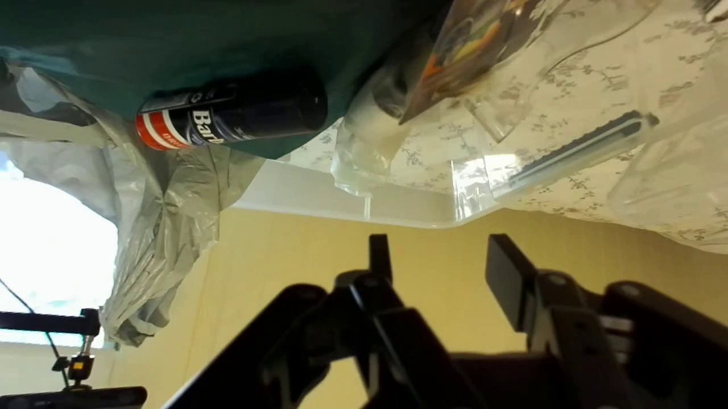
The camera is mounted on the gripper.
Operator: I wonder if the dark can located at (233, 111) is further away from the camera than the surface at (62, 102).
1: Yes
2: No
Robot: 2
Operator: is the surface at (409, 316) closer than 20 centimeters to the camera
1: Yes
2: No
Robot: 1
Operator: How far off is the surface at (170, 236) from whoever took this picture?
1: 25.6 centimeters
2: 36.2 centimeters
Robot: 2
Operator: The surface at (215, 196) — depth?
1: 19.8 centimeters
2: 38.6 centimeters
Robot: 2
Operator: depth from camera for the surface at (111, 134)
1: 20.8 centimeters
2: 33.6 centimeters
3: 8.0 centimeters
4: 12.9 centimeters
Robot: 2
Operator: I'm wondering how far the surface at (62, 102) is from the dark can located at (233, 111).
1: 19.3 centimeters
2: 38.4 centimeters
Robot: 1
